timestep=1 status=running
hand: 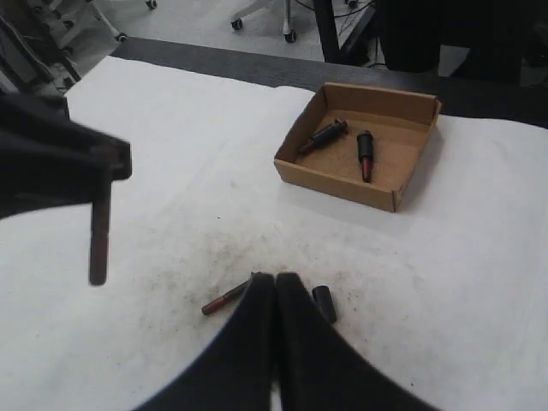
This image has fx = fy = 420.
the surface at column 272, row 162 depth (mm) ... 569
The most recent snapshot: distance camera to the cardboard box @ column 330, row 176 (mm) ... 479
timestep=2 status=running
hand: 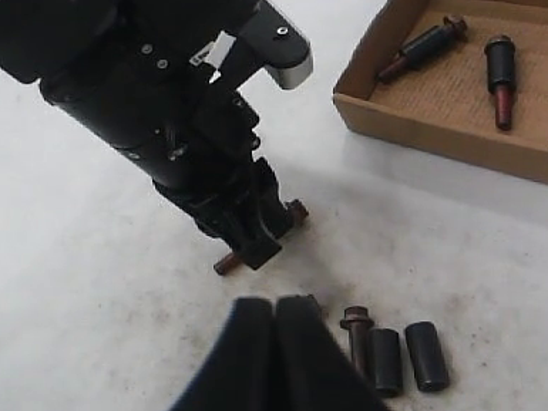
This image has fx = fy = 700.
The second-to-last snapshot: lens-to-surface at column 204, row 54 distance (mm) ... 792
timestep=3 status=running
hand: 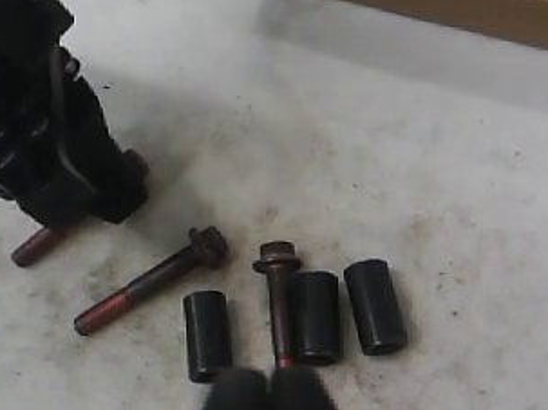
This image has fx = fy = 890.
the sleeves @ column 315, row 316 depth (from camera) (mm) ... 341
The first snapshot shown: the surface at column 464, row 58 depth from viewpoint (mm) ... 1598
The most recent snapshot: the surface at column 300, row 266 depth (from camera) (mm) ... 366
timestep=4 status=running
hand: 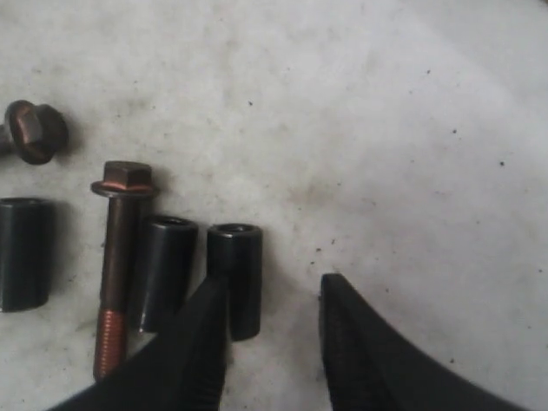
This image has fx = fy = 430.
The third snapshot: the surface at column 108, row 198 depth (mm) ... 380
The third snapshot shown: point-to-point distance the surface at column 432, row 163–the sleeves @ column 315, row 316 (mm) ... 83
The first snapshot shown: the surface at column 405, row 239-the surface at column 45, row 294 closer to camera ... surface at column 405, row 239
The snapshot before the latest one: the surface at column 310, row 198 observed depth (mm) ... 380
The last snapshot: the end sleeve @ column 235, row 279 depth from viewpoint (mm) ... 130
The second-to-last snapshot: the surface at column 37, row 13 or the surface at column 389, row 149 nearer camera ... surface at column 37, row 13
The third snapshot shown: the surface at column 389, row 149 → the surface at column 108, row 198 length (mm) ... 122
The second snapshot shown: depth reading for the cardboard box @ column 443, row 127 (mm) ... 434
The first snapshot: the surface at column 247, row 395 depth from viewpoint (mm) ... 63
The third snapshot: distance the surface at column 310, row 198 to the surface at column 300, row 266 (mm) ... 32
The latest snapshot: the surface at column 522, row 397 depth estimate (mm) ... 147
